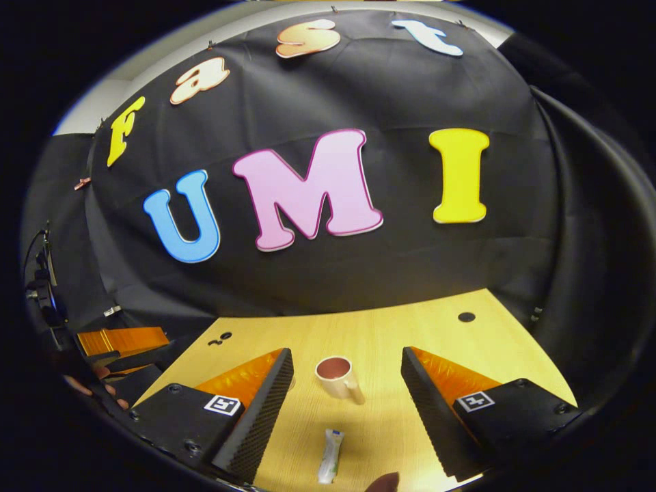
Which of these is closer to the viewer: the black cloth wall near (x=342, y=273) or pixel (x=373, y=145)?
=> Pixel (x=373, y=145)
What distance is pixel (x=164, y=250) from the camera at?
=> 69.5 centimetres
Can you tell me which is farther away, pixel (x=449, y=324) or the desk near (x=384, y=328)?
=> The desk near (x=384, y=328)
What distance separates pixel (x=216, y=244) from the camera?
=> 64.1 centimetres
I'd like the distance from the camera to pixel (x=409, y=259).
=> 62.1 centimetres
